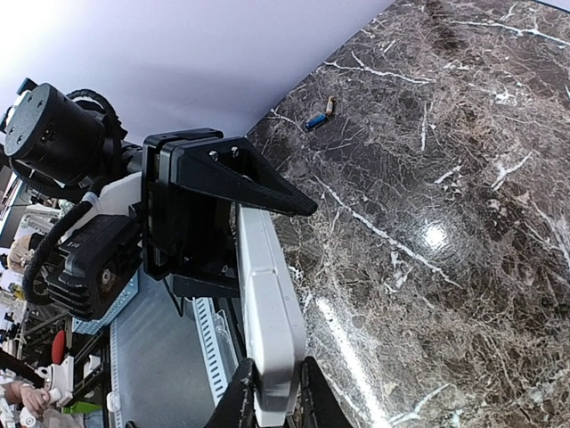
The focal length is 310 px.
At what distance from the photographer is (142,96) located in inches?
22.81

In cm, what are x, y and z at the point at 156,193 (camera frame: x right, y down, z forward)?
(-7.2, -1.3, 17.4)

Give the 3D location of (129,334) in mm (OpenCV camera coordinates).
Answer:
(-352, 287, 635)

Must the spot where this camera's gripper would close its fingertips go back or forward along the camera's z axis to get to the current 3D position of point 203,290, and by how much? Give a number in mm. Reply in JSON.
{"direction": "forward", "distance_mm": 94}

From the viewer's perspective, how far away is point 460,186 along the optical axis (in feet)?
1.014

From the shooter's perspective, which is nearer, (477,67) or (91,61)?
(477,67)

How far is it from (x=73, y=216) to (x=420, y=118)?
422mm

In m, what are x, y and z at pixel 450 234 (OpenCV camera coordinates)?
(0.189, 0.022, 0.296)

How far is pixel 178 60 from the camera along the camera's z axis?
21.90 inches

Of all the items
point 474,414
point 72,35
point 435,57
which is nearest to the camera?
point 474,414

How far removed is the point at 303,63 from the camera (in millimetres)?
639

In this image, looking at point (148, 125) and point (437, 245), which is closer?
point (437, 245)

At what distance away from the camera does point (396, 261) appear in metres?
0.326

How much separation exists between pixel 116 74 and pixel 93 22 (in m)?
0.125

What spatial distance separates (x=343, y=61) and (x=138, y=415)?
0.842 meters

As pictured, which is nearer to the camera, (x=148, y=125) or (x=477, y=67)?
(x=477, y=67)

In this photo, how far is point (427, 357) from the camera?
25.6 cm

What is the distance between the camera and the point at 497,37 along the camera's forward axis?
340mm

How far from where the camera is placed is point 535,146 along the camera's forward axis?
0.257 meters

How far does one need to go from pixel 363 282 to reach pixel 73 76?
2.160 feet

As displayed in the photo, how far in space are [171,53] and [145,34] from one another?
0.231 feet

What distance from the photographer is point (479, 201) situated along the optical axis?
0.287 metres

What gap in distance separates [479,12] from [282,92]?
18.15 inches

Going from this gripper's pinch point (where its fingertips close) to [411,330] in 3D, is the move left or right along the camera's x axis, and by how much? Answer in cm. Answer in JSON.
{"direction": "right", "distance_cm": 13.9}

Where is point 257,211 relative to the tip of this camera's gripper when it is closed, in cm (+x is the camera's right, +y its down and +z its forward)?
(-1.0, -5.4, 6.6)

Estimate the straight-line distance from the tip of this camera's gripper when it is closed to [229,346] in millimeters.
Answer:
369

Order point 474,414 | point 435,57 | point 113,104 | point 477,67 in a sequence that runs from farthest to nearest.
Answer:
1. point 113,104
2. point 435,57
3. point 477,67
4. point 474,414
